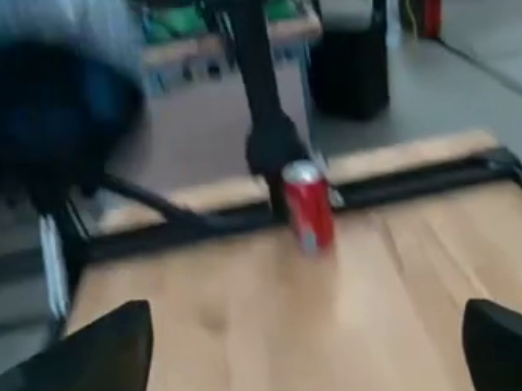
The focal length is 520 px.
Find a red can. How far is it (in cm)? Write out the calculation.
Position in the image: (308, 201)
Edge pixels: (302, 162), (316, 252)
Size in pixels = sqrt((316 - 302)^2 + (252 - 162)^2) = 91 px
Physical size: about 13.3 cm
Distance from the camera = focal length * physical size / size in pixels = 520 * 13.3 / 91 = 76.0 cm
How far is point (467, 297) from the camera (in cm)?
63.4
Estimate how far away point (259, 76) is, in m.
0.70
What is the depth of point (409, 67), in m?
3.46
